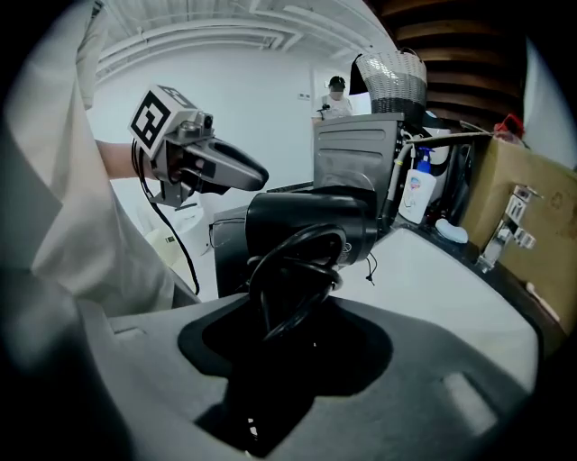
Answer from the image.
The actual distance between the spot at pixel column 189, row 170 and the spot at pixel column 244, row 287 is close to 16.3 centimeters.
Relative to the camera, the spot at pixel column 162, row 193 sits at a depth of 15.8 centimeters.
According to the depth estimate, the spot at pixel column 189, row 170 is 14.3 centimeters from the camera.
